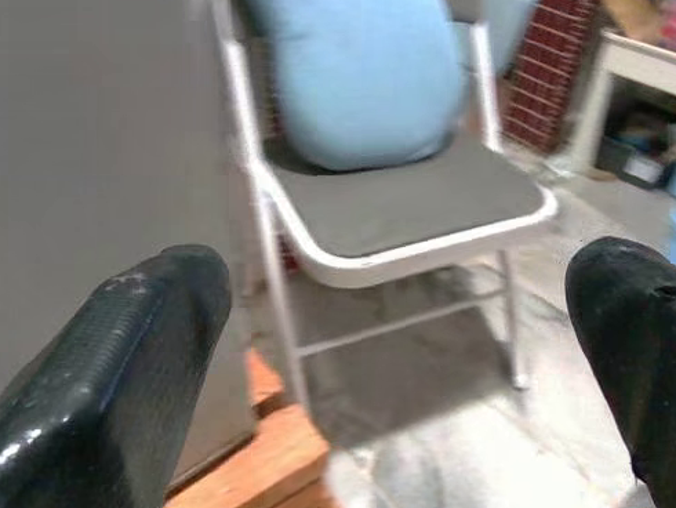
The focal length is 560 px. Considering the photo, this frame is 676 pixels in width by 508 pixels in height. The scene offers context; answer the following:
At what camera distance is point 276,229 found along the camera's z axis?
2.757ft

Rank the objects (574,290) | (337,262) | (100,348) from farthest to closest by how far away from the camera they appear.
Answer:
(337,262)
(574,290)
(100,348)

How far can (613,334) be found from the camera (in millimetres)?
84

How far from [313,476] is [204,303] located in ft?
2.366

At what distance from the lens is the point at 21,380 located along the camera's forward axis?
0.065 meters

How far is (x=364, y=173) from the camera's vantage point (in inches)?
33.41

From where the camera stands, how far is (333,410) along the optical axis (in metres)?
0.993

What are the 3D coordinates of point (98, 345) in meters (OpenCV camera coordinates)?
(-0.027, 0.010, 0.066)

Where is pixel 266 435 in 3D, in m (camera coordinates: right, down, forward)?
(-0.093, 0.237, 0.747)

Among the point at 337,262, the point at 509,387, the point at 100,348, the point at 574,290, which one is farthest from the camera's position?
the point at 509,387

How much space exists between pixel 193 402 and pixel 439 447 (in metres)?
0.924

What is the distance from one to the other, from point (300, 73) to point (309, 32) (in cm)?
5.7

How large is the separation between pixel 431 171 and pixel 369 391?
1.376 feet

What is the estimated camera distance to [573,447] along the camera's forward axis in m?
0.948

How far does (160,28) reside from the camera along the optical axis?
1.259 feet

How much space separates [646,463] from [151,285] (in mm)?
73

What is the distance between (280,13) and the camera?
0.758m

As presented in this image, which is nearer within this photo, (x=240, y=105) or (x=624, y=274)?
(x=624, y=274)

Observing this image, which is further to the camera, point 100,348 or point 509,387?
point 509,387

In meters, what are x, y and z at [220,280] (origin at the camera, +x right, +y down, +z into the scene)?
(-0.021, 0.005, 0.103)

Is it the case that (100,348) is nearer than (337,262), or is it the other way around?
(100,348)

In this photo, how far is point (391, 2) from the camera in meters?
0.794

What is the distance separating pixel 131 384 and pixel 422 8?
0.849 m
